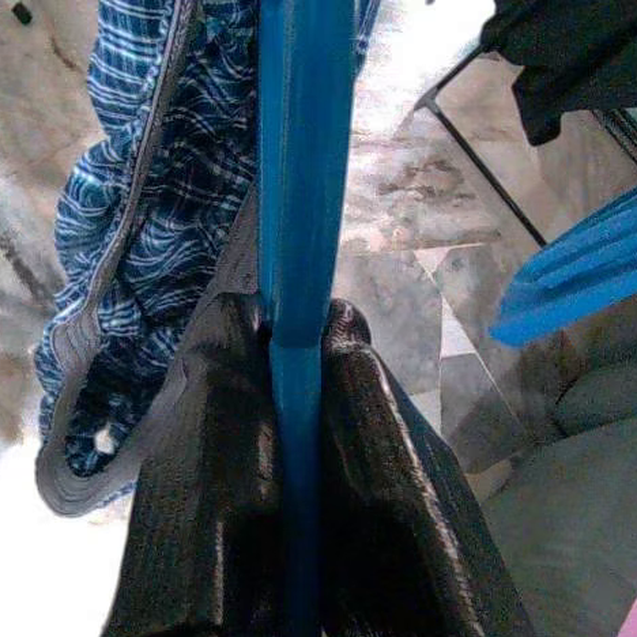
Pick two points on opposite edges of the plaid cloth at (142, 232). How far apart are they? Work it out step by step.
True span: about 5.4 cm
Opposite edges: (58, 215), (220, 249)
Span in the image = sqrt((220 - 58)^2 + (249 - 215)^2) = 166 px
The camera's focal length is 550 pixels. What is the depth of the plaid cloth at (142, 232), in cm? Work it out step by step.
Distance from the camera = focal length * true span / span in the image = 550 * 5.4 / 166 = 17.9 cm
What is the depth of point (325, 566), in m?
0.067
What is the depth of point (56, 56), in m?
0.999
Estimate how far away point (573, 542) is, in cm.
62.4
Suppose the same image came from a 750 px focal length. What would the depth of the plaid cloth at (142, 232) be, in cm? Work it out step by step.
Distance from the camera = focal length * true span / span in the image = 750 * 5.4 / 166 = 24.4 cm
